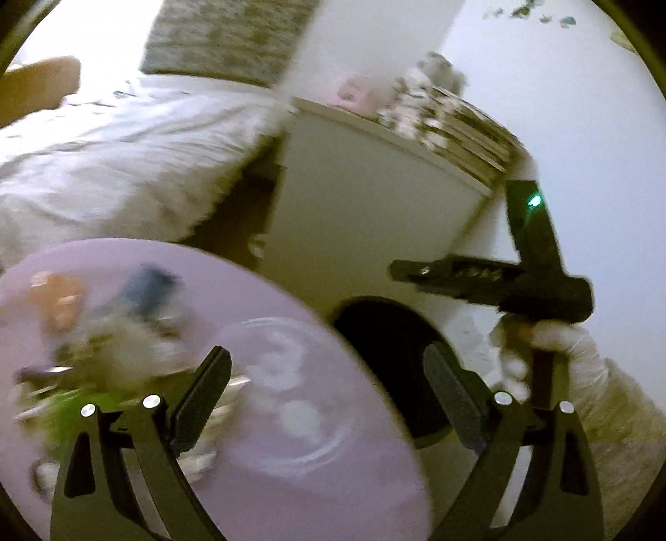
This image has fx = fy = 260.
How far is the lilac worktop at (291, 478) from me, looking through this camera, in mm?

The depth is 150 mm.

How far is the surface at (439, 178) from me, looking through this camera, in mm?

The depth is 606 mm.

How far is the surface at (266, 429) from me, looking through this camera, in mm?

The depth is 177 mm.

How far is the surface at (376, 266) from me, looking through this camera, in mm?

The depth is 805 mm.

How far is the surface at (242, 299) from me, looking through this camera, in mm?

The depth is 267 mm.

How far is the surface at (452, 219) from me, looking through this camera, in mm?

The depth is 693 mm.

